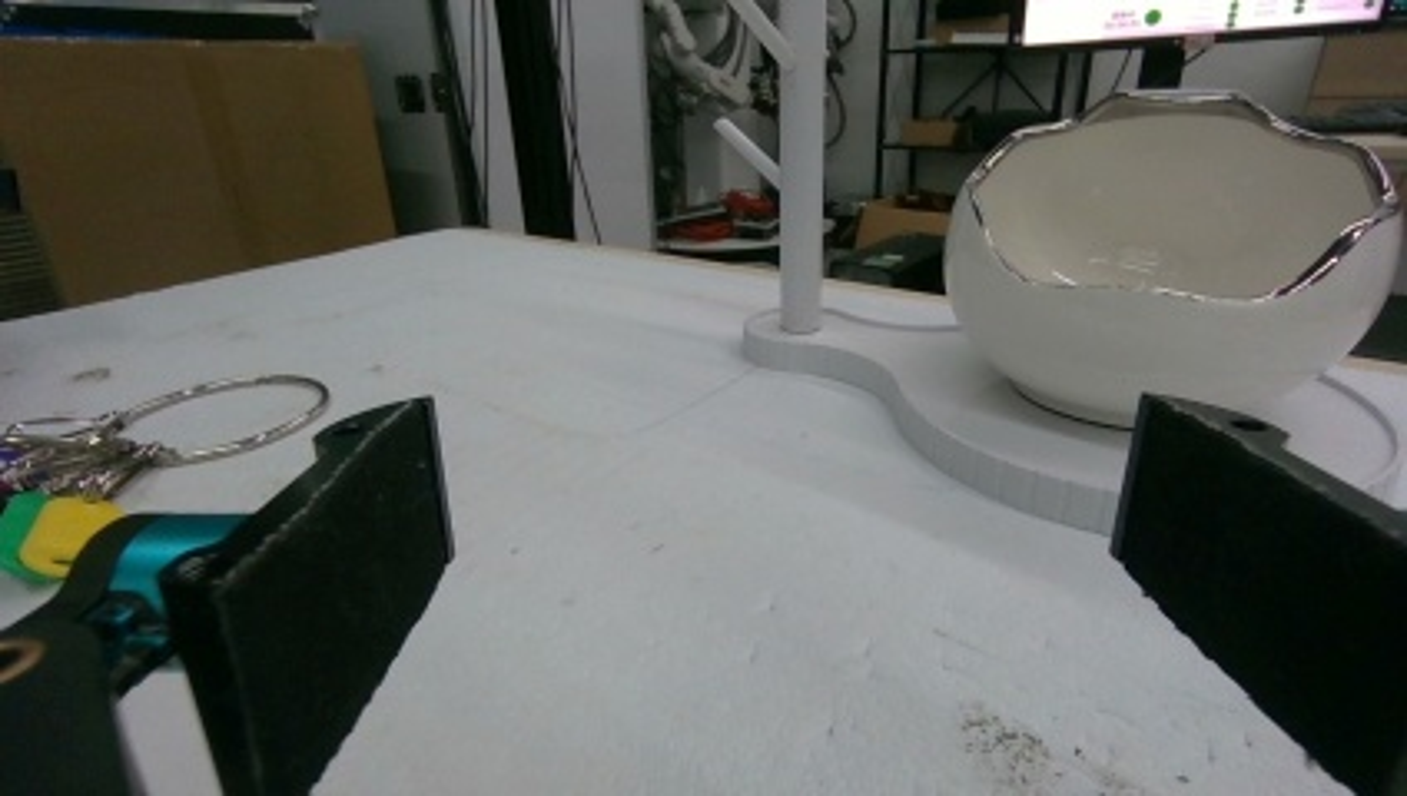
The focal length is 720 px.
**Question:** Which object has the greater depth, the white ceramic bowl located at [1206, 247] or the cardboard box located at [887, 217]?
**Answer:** the cardboard box

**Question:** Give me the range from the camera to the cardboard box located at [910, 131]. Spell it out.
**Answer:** three hundred one centimetres

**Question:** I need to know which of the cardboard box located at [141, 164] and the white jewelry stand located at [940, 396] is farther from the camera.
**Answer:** the cardboard box

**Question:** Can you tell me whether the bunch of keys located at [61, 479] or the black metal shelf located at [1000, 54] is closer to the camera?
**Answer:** the bunch of keys

